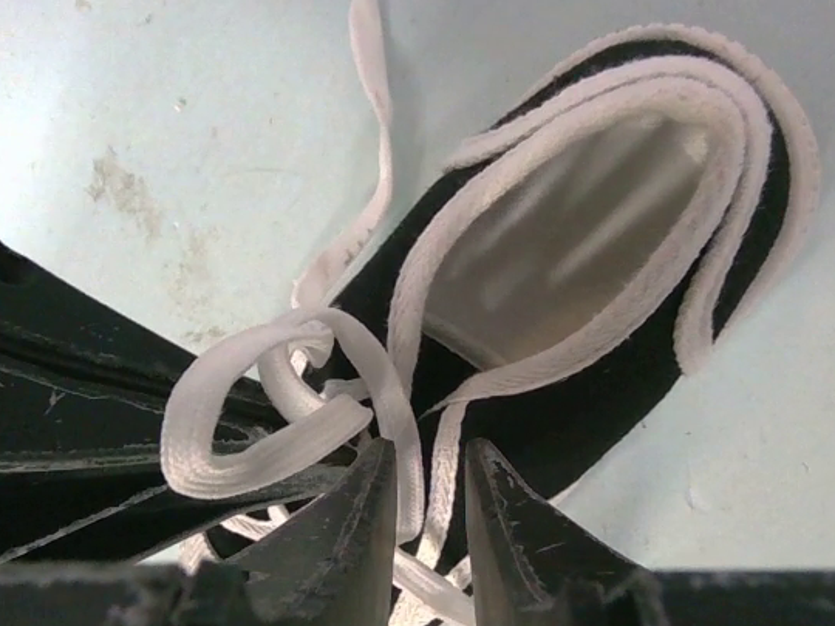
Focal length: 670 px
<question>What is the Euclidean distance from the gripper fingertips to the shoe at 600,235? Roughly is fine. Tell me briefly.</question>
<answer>From the fingertips, the distance to the shoe at 600,235 comes to 6 cm.</answer>
